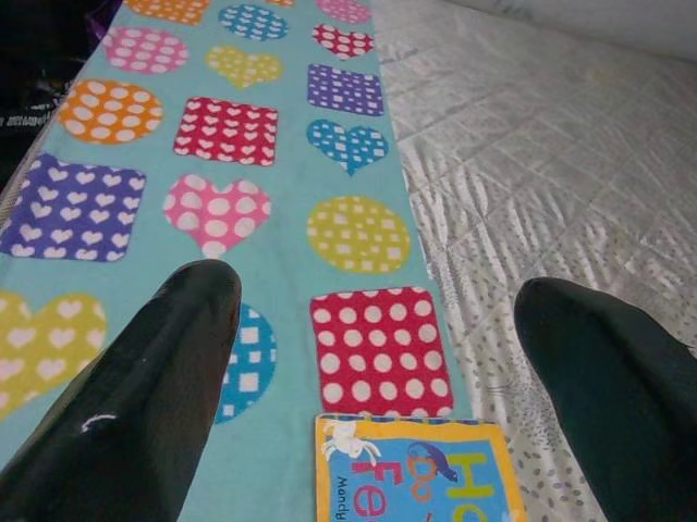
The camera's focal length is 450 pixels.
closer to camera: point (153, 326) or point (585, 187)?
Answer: Point (153, 326)
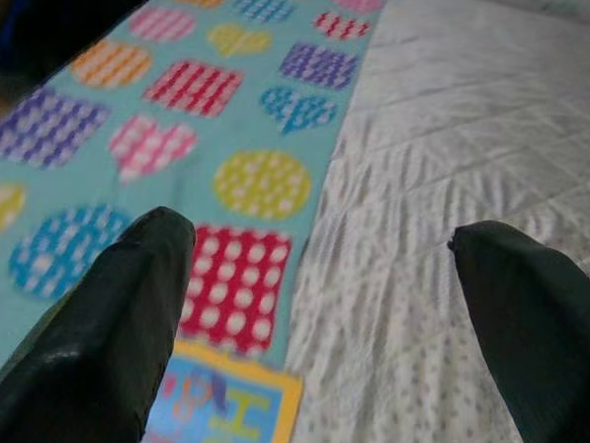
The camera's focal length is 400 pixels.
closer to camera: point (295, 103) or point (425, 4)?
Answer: Point (295, 103)
